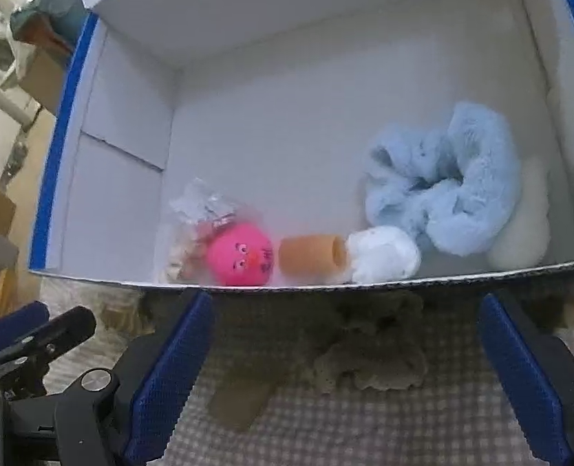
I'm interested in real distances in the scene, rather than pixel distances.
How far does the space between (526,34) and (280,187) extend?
0.669 feet

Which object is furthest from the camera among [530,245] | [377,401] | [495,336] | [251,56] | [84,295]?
[84,295]

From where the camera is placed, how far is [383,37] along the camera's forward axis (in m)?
0.284

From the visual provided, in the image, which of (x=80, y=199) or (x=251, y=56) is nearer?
(x=80, y=199)

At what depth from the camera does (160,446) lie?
0.080 meters

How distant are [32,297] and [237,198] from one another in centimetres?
157.5

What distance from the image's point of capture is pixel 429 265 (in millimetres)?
232

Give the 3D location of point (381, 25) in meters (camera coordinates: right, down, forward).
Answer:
(0.069, -0.156, 0.286)

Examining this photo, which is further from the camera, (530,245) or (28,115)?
(28,115)

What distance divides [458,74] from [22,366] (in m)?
0.298

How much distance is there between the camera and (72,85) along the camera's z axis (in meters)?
0.292

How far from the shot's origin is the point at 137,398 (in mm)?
78

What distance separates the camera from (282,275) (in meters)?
0.282

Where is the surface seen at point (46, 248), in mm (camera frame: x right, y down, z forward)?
(-173, 15, 269)

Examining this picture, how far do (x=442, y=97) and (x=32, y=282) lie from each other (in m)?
1.777

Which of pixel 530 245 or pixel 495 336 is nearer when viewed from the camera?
pixel 495 336

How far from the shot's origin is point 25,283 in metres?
1.568

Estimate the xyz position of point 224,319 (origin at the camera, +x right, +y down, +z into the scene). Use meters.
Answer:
(-0.044, 0.061, 0.289)

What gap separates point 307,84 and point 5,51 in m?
3.096

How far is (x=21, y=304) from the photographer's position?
151.4cm

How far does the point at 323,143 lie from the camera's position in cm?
29.2

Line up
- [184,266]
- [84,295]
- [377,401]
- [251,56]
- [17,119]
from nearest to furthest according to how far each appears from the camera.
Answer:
[377,401]
[184,266]
[251,56]
[84,295]
[17,119]

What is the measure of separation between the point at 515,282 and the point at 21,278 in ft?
6.305
